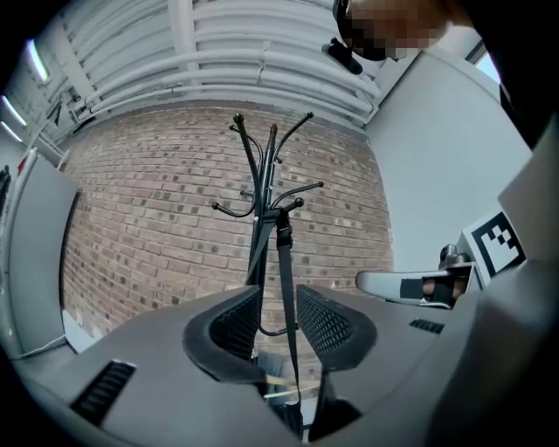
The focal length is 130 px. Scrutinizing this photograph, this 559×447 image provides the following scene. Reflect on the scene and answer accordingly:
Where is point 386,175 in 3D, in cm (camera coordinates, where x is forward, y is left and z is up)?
(91.2, -91.8, 41.0)

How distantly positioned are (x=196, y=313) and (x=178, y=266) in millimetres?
664

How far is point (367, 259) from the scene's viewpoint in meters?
0.72

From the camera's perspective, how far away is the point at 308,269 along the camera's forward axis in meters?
0.64

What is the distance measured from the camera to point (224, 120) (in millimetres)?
825

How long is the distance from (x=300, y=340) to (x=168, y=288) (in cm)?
71.2

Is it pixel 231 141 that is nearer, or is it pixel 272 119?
pixel 231 141

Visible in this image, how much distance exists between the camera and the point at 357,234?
75.0cm

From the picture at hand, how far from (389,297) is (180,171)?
976mm

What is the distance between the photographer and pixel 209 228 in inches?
23.91

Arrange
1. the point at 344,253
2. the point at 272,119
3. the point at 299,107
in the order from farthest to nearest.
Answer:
1. the point at 299,107
2. the point at 272,119
3. the point at 344,253

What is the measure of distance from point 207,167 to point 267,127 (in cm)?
54.1

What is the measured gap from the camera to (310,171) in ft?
2.66

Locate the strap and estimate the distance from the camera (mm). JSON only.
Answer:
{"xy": [284, 271], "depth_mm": 282}

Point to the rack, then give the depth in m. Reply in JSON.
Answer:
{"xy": [267, 192], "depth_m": 0.374}

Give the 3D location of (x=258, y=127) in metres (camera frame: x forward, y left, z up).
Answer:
(0.850, 0.151, 0.705)

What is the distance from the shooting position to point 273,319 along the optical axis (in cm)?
54.8

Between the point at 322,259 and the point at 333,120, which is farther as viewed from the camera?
the point at 333,120

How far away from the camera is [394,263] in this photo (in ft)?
2.47
